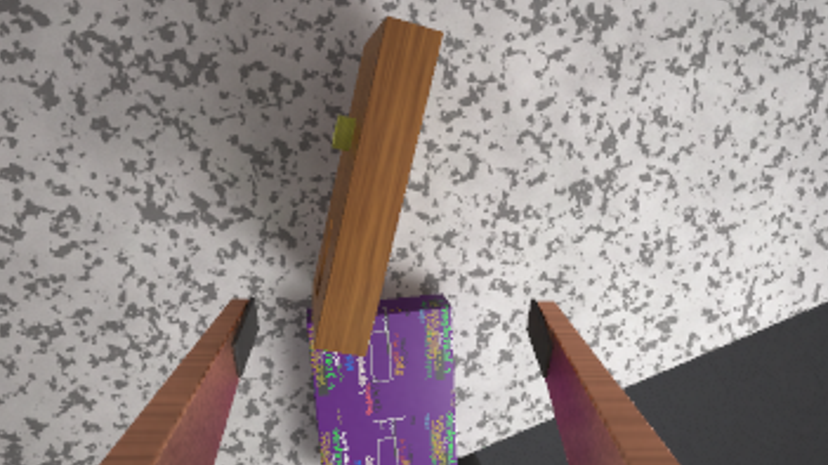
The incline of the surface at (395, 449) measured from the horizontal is 0 deg.
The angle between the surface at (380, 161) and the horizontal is 0 deg.
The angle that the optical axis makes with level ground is 74 deg.
